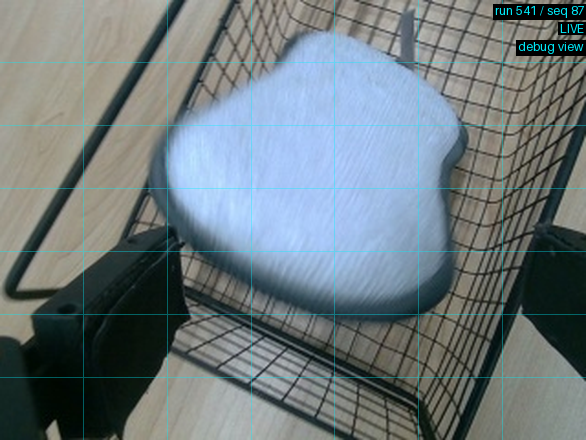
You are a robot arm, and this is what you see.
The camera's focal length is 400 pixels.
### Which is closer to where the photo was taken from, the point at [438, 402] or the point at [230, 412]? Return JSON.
{"value": "point at [438, 402]"}

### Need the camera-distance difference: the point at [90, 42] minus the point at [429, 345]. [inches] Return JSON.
{"value_in": 2.8}

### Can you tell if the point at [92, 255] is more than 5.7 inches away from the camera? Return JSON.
{"value": true}

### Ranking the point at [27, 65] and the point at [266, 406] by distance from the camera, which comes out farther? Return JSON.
{"value": "point at [27, 65]"}

